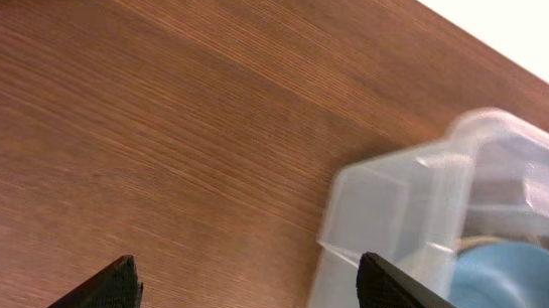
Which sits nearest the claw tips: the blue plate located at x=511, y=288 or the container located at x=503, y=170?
The container.

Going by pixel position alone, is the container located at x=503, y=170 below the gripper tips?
No.

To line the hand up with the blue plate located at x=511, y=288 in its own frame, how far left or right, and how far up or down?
Right 0.216 m / down 0.145 m.

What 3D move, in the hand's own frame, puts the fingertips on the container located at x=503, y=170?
Right 0.157 m / down 0.024 m / forward 0.107 m.

